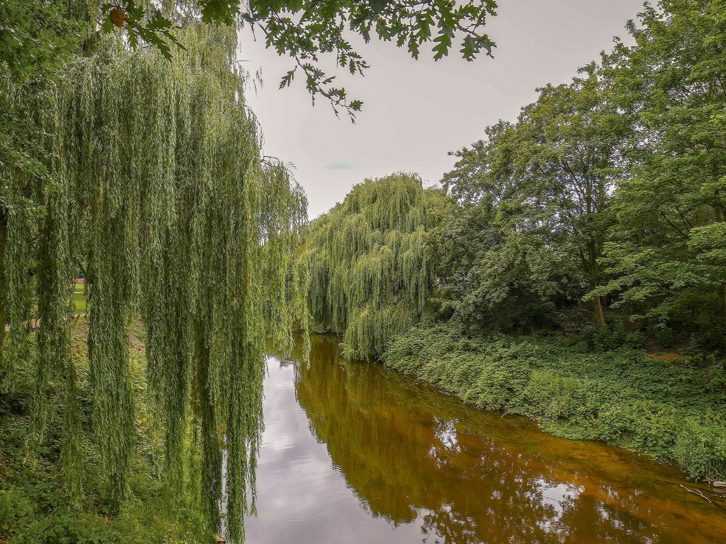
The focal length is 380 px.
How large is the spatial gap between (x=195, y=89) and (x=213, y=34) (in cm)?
165

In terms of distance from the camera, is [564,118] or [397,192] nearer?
[564,118]

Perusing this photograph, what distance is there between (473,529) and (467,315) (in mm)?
9110

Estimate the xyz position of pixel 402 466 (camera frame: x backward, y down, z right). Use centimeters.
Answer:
(-834, 447, 84)

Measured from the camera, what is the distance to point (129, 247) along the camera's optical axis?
3747mm

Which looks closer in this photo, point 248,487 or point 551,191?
point 248,487

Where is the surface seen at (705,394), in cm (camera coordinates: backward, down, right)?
(-922, 292, 787)

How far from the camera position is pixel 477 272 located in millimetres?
14381

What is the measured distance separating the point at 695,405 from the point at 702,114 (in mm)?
6754

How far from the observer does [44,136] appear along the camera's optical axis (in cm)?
339

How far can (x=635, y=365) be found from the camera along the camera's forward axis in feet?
36.8

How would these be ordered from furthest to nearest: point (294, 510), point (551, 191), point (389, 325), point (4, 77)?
1. point (389, 325)
2. point (551, 191)
3. point (294, 510)
4. point (4, 77)

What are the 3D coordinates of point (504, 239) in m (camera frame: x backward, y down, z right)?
(-14.22, -1.04, 4.97)

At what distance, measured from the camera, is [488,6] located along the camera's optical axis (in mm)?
2248

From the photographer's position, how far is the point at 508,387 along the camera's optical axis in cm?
1211

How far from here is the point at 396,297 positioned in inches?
657

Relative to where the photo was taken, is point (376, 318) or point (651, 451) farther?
point (376, 318)

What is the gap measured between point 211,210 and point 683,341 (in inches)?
551

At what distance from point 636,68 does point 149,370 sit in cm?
1400

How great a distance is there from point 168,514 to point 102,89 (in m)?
5.29

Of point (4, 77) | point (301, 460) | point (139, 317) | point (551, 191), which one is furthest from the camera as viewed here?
point (551, 191)

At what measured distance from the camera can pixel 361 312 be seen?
16.6 m

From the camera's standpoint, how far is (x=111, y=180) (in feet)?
12.1
